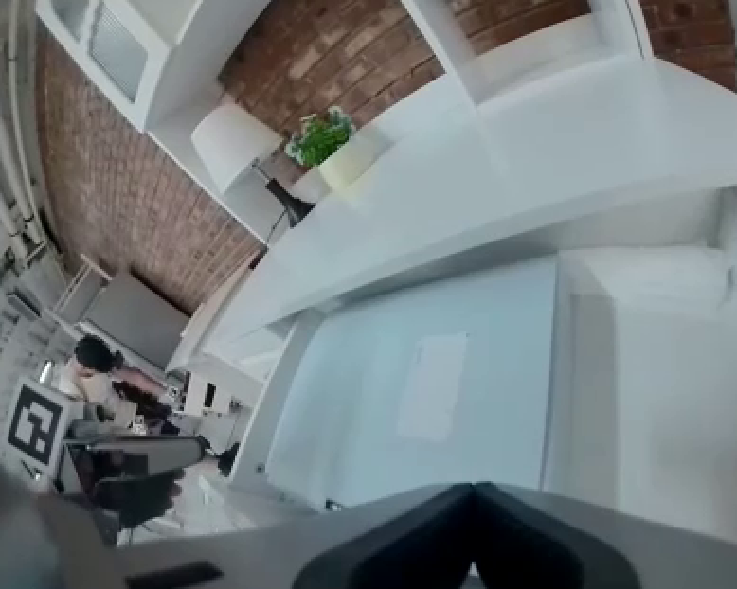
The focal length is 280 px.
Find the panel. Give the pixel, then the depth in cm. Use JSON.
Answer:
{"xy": [406, 374], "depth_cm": 23.8}

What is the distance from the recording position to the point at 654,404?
0.378 feet

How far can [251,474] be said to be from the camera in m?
0.351

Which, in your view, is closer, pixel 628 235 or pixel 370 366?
pixel 628 235

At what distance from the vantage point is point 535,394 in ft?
0.471

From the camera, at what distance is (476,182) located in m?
0.245

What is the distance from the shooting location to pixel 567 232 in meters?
0.195

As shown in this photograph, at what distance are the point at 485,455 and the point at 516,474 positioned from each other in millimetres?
24

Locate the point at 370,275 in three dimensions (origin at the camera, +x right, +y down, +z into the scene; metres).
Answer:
(0.001, -0.018, 0.280)

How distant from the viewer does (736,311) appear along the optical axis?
94 mm

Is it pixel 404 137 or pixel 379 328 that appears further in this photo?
pixel 404 137

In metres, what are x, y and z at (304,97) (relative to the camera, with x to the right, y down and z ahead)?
(-0.223, -0.583, 0.832)

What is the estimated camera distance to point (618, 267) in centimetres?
17.8

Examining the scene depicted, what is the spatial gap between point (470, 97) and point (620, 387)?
1.565 ft

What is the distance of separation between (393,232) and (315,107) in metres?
0.769

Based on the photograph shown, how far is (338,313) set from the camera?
40.6 cm

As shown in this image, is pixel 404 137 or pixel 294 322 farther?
pixel 404 137

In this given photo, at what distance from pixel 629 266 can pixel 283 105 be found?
3.362ft
